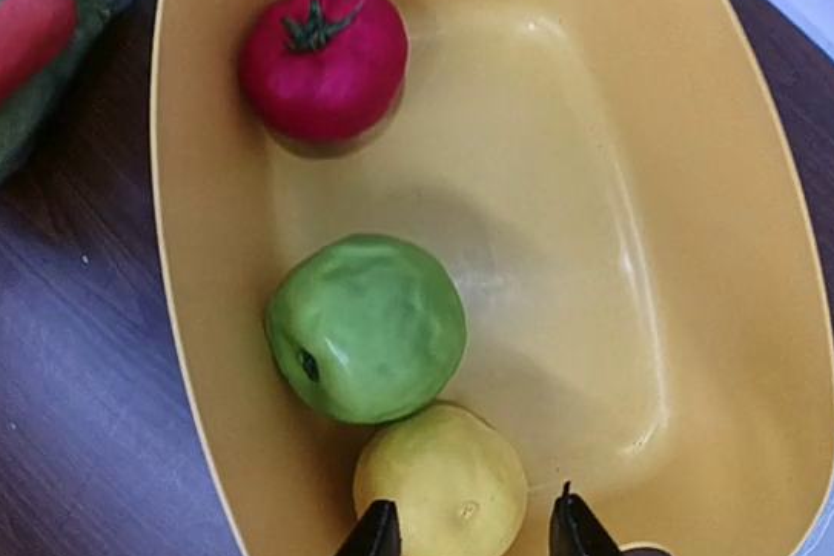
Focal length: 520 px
Query: what's the side-to-side gap from the fingers to the carrot
Result: Left 21.3 centimetres.
Query: Say the move that gets the fingers lined up with the red tomato near (323, 62).
Result: Left 6.3 centimetres, then up 7.4 centimetres.
Query: Which horizontal and vertical shift centers the end effector on the yellow basket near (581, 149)?
Result: Right 5.9 centimetres, then up 2.2 centimetres.
Query: Along the tool's pointing axis, how far past the tip is the carrot?
Result: Approximately 14.6 centimetres.
Query: Hey, is the hand aimed at the green fruit near (366, 329) to within about 1.8 centimetres? Answer yes or no.
Result: No.
Query: What's the distance from my viewpoint to the green fruit near (366, 329)?
Result: Approximately 17.9 centimetres.
Query: Depth estimate for the red tomato near (323, 62), please.
Result: Approximately 20.4 centimetres.
Query: Tell me the sideways offset of the yellow lemon relative to the end effector.
Result: Left 0.8 centimetres.
